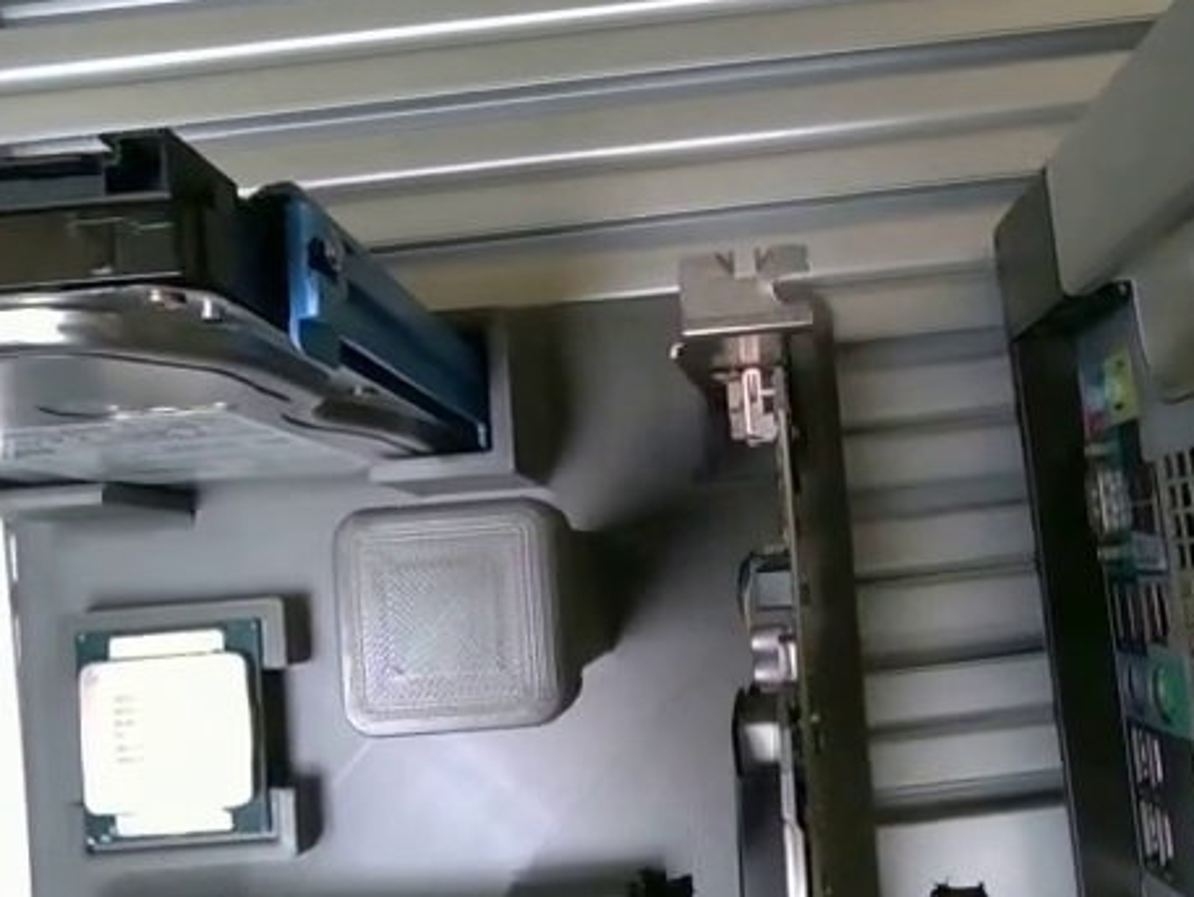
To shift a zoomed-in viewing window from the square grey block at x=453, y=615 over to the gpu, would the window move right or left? right
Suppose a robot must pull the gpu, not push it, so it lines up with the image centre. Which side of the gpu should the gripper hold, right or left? left
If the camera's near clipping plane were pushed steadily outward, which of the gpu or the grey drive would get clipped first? the grey drive
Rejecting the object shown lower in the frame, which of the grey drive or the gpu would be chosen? the grey drive
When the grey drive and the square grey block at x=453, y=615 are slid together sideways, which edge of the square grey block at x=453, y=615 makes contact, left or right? left
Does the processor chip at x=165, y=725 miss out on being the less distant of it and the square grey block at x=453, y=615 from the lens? yes
